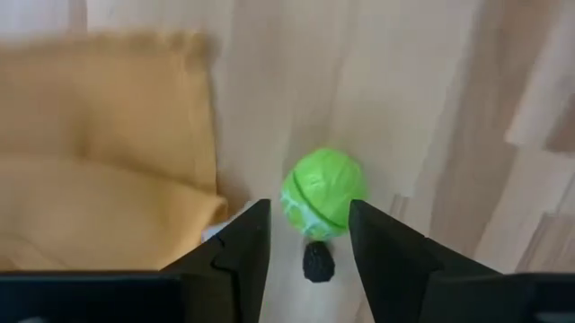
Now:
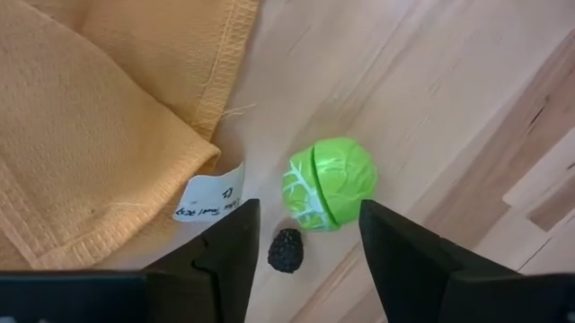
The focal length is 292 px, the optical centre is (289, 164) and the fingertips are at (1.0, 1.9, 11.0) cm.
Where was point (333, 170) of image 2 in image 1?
[314, 184]
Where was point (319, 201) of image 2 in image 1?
[313, 214]
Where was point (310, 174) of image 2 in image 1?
[297, 194]
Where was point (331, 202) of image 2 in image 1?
[324, 210]
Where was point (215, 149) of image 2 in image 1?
[220, 200]
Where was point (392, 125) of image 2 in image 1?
[361, 118]
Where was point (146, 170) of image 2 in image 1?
[173, 237]
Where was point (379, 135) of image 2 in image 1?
[354, 131]
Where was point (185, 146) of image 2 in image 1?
[197, 207]
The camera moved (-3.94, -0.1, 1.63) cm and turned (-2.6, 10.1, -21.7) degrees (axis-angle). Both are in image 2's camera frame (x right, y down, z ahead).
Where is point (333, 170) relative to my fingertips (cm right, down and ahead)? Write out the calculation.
In image 1: (314, 184)
Lens distortion: small
Corrected for the turn = (314, 184) rotated by (2.6, -10.1, 21.7) degrees = (257, 169)
Shift in x = 257 - 333 = -76 px
Pixels from centre = 257 - 289 = -32 px
Depth = (focal length * move right - pixels from centre * move ahead) / shift = (292 * (-3.94) - (-32) * 1.63) / (-76) = (-1150.48 - (-52.16)) / (-76) = -1098.32 / (-76) = 14.5 cm
Right of the camera = (x - centre x) * depth / focal length = (333 - 289) * 14.5 / 292 = 2.2 cm
Down from the camera = (y - centre y) * depth / focal length = (170 - 164) * 14.5 / 292 = 0.3 cm
Offset = (right, down, depth) - fingertips = (2.2, 0.3, 14.5) - (1.0, 1.9, 11.0) = (1.2, -1.6, 3.5) cm
Between the fingers? no
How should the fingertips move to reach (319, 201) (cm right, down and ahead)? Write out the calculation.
In image 1: (313, 214)
Lens distortion: small
Corrected for the turn = (313, 214) rotated by (2.6, -10.1, 21.7) degrees = (245, 197)
Shift in x = 245 - 319 = -74 px
Pixels from centre = 245 - 289 = -44 px
Depth = (focal length * move right - pixels from centre * move ahead) / shift = (292 * (-3.94) - (-44) * 1.63) / (-74) = (-1150.48 - (-71.72)) / (-74) = -1078.76 / (-74) = 14.6 cm
Right of the camera = (x - centre x) * depth / focal length = (319 - 289) * 14.6 / 292 = 1.5 cm
Down from the camera = (y - centre y) * depth / focal length = (201 - 164) * 14.6 / 292 = 1.8 cm
Offset = (right, down, depth) - fingertips = (1.5, 1.8, 14.6) - (1.0, 1.9, 11.0) = (0.5, -0.1, 3.6) cm
Between the fingers? no
